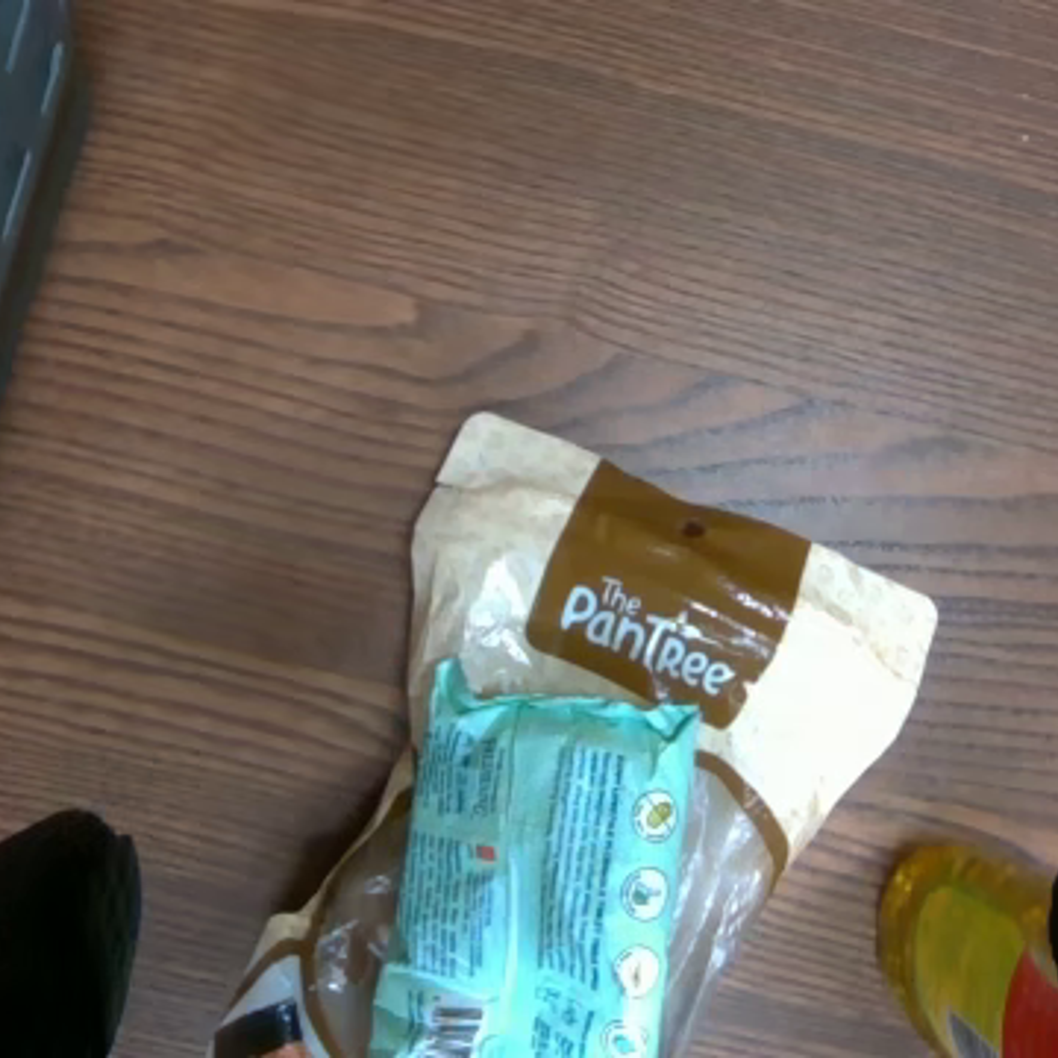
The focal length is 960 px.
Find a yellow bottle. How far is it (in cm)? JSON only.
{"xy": [965, 950], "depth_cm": 25.3}
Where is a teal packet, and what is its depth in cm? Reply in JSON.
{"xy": [539, 891], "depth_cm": 24.1}
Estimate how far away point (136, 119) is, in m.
0.305
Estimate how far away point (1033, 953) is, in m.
0.230
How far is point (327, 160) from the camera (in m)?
0.308
